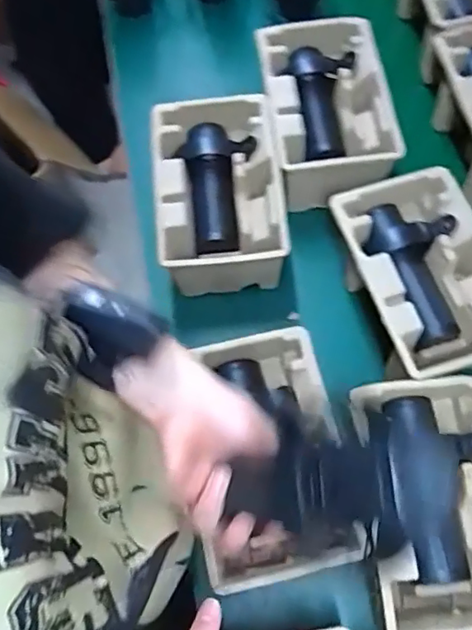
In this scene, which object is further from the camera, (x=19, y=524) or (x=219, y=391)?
(x=219, y=391)

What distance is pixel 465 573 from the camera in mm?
483

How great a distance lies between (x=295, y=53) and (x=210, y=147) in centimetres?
18.4

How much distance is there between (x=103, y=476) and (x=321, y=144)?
482 mm

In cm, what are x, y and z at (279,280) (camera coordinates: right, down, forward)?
(5.4, -4.2, 67.8)

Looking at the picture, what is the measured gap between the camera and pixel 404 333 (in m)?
0.547

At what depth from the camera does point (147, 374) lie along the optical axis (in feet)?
1.324

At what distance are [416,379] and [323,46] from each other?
18.03 inches

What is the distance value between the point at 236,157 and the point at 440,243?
0.820 ft

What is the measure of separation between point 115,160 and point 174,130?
1.061 metres

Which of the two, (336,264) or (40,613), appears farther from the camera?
(336,264)

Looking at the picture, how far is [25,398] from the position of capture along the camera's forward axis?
263mm

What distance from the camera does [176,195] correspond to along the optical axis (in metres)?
0.624

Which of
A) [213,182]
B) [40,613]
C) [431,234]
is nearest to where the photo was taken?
[40,613]

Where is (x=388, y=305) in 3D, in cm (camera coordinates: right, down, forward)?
(15.6, -1.0, 55.9)

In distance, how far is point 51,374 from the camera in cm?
28.3

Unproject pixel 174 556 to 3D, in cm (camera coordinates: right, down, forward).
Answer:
(-4.8, 18.8, 42.0)

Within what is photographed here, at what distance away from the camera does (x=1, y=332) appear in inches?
10.16

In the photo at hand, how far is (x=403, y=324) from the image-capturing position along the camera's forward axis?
1.802ft

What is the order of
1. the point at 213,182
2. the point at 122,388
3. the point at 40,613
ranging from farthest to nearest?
1. the point at 213,182
2. the point at 122,388
3. the point at 40,613

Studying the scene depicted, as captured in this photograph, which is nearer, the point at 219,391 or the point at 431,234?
the point at 219,391

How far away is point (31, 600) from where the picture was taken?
23.5cm

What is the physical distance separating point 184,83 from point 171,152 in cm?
31.4
